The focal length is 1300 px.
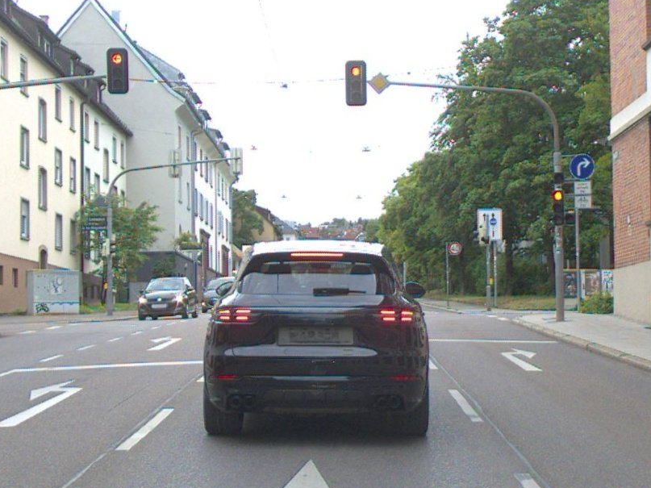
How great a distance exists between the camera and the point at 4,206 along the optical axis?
51791 millimetres

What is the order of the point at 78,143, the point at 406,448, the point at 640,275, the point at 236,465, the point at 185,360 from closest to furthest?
the point at 236,465 < the point at 406,448 < the point at 185,360 < the point at 640,275 < the point at 78,143

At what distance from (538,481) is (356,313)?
2156 millimetres

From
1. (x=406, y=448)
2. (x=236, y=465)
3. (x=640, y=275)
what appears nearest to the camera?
(x=236, y=465)

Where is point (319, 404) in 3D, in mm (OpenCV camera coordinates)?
(-45, 1255, 10667)

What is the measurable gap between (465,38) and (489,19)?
7575 mm

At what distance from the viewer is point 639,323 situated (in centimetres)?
2839

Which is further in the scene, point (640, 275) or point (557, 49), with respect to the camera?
point (557, 49)

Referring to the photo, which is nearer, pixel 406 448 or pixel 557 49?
pixel 406 448

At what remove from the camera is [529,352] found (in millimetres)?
22638

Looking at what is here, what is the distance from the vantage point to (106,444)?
1092 centimetres

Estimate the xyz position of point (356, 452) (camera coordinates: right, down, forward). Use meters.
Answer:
(0.26, 1.63, 10.69)

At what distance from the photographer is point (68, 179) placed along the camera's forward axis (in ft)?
210

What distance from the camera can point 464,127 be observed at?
63.8 meters

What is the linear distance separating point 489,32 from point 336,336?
50.5m

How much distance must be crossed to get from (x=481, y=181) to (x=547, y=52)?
29.2 feet

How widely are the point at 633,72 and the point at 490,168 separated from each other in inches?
1038

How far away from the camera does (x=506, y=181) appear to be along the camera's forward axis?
54262 mm

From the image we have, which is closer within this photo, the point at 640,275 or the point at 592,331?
the point at 592,331

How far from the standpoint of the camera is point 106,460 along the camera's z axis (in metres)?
10.1

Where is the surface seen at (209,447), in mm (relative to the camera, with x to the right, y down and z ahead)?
(-949, 1592, 10725)

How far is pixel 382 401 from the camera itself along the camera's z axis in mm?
11203

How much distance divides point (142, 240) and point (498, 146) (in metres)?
19.4
